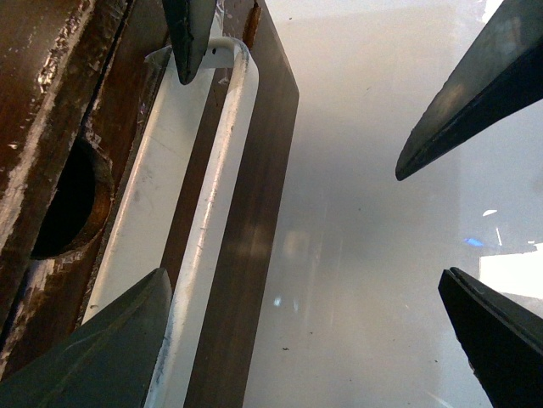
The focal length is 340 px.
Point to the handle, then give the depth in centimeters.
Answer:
(213,213), 11.9 centimeters

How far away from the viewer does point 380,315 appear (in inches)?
9.74

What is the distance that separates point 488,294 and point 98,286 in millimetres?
115

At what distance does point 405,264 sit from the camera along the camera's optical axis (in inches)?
9.97

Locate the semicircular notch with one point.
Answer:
[73, 205]

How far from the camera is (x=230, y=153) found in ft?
0.419

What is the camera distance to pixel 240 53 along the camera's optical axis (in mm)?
141

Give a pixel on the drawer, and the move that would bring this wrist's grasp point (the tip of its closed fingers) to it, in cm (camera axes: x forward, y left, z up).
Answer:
[47,93], offset (-0.4, 7.5, 5.2)

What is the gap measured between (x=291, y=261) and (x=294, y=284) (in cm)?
1.9

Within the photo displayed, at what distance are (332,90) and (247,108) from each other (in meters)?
0.213

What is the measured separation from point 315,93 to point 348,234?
0.479 feet

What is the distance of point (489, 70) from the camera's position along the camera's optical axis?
3.52 inches

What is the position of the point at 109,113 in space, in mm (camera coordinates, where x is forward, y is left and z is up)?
(116, 55, 33)

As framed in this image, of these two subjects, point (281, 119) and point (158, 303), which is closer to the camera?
point (158, 303)

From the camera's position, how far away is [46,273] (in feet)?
0.329

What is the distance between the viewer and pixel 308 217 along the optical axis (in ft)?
0.956

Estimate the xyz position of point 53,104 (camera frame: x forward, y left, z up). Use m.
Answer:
(0.098, 0.064, 0.030)

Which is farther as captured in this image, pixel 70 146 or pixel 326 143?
pixel 326 143

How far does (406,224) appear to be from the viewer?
26.3 centimetres

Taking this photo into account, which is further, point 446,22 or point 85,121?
point 446,22
